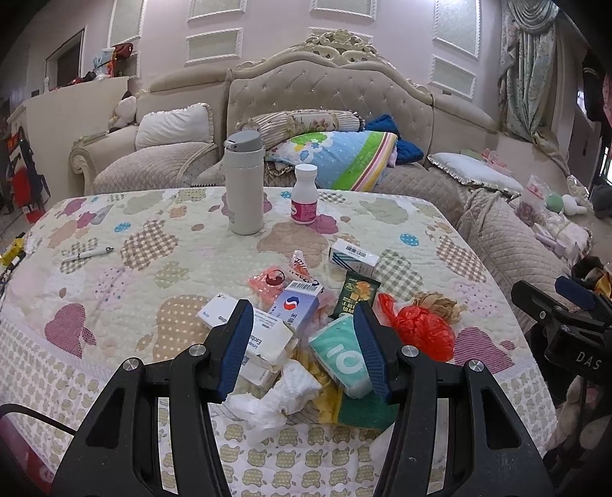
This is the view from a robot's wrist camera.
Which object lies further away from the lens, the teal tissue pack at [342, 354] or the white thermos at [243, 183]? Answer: The white thermos, by depth.
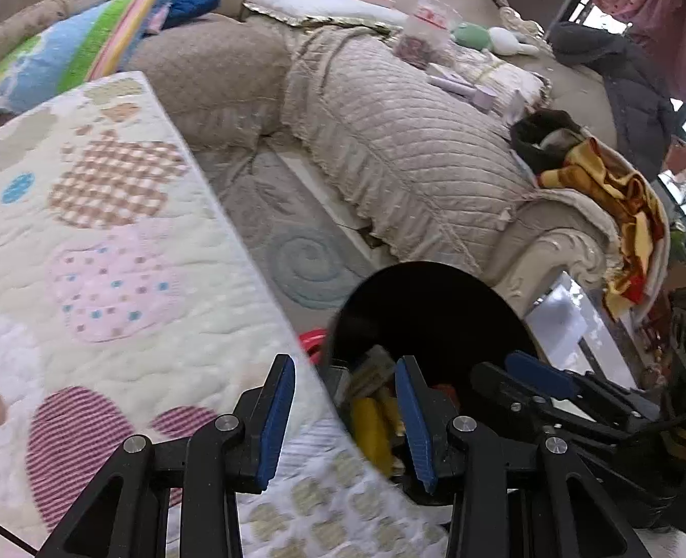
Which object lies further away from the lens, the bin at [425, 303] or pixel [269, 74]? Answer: Pixel [269, 74], by depth.
